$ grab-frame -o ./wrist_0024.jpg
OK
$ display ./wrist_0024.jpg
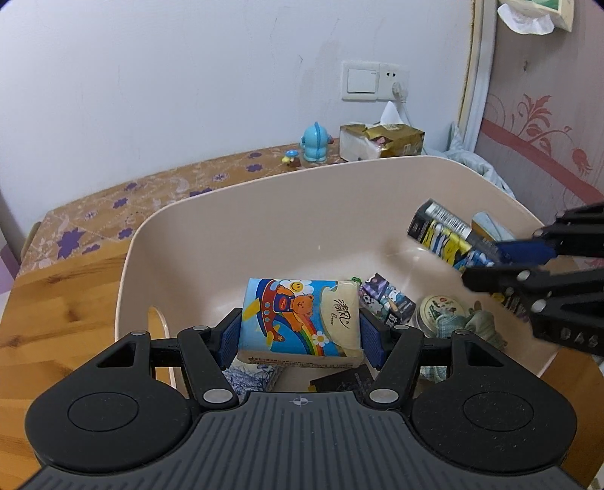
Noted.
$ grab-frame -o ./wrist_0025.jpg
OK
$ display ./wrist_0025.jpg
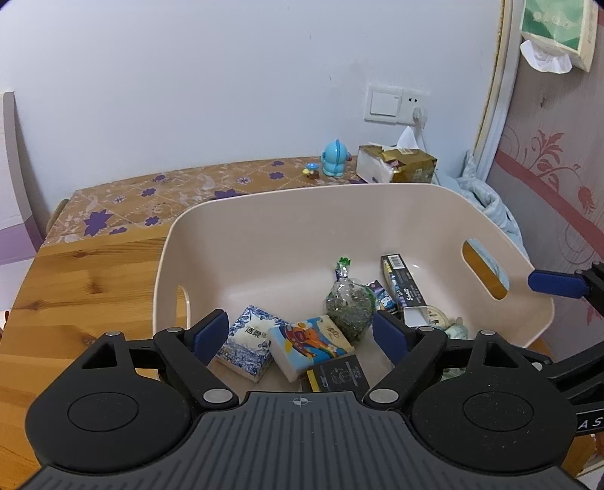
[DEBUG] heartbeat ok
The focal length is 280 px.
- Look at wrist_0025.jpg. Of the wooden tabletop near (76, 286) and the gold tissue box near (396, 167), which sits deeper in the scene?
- The gold tissue box is farther.
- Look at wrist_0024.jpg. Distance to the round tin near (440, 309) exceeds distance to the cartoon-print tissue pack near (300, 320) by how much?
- 3.8 inches farther.
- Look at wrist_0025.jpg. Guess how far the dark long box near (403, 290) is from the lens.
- 10.3 inches or so.
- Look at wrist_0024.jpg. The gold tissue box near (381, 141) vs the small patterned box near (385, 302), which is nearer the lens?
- It looks like the small patterned box is nearer.
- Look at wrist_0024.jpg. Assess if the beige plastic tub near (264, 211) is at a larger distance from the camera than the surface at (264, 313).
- yes
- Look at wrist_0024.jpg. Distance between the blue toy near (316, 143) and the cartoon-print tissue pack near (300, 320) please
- Roughly 15.6 inches.
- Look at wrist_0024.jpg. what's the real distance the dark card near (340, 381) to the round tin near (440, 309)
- Around 4.9 inches.
